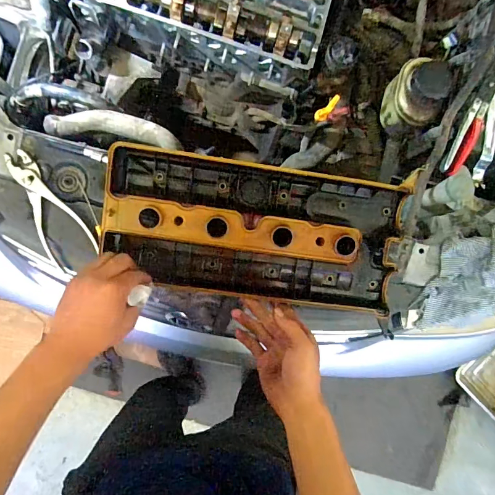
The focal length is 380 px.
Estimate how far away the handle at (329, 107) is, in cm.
64.9
